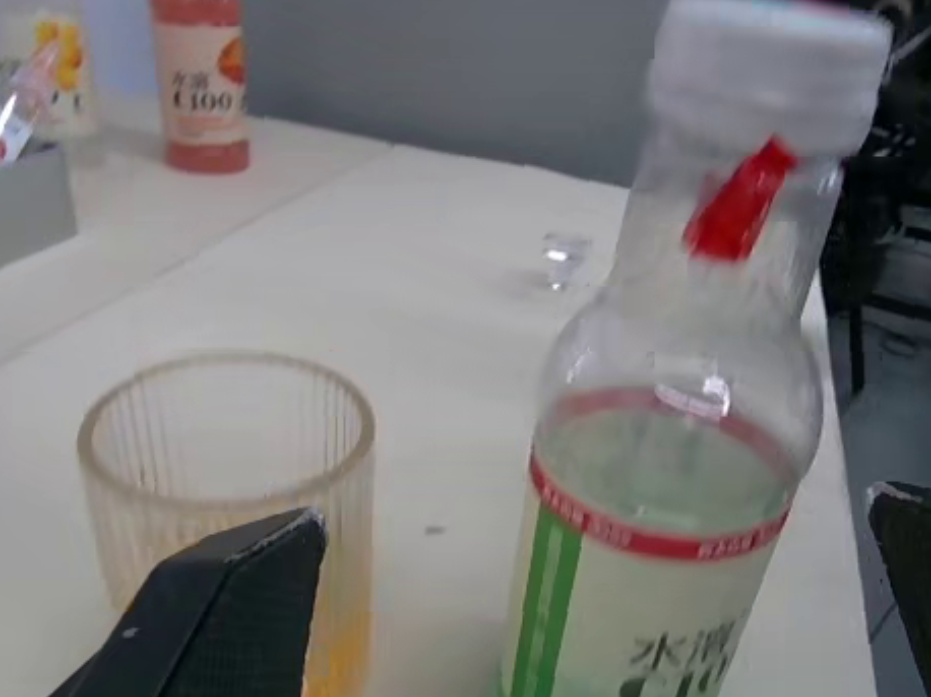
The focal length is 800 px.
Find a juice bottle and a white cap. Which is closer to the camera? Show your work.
Juice bottle: pixel (192, 1), depth ≈ 56.6 cm
White cap: pixel (749, 68), depth ≈ 13.2 cm
Compare the depths: 13.2 < 56.6
Closer to the camera: white cap
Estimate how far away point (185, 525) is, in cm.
17.4
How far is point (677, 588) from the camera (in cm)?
17.3
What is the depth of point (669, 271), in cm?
15.6
